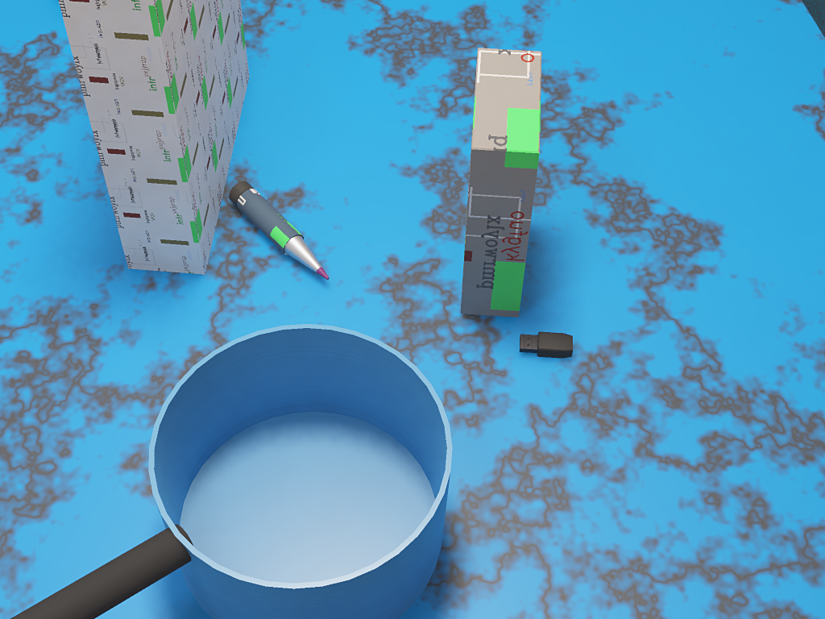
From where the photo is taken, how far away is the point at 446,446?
2.497 ft

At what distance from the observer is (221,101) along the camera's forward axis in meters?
0.96

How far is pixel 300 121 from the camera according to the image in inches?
40.79

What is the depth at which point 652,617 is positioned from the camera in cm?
80.2

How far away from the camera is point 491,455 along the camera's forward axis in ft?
2.84

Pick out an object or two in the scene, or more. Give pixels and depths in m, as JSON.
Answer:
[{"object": "box", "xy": [501, 180], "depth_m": 0.816}, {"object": "pot", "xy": [289, 484], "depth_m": 0.847}]

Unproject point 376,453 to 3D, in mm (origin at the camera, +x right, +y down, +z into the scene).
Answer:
(-23, 92, 861)

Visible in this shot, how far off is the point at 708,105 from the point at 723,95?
17 mm

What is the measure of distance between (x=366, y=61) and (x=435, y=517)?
45.7cm

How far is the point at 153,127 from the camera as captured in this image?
83.0 centimetres

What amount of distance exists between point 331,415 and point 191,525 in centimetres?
11.5

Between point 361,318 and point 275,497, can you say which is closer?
point 275,497

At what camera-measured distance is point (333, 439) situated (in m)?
0.87

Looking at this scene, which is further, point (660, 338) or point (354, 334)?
point (660, 338)

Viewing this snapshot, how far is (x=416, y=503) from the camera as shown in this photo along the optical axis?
0.84m

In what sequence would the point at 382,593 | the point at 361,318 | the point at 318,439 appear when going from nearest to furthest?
the point at 382,593 < the point at 318,439 < the point at 361,318

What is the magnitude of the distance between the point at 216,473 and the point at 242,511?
0.03 meters

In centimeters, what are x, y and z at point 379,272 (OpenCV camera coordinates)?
(-2.4, -2.6, 95.1)
